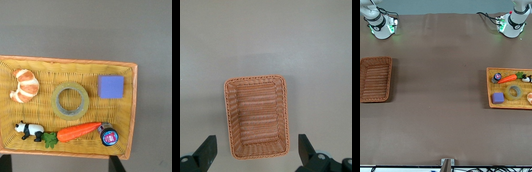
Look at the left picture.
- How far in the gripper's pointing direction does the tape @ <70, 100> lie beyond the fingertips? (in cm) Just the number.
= 39.1
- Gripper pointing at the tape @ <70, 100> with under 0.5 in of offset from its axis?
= No.
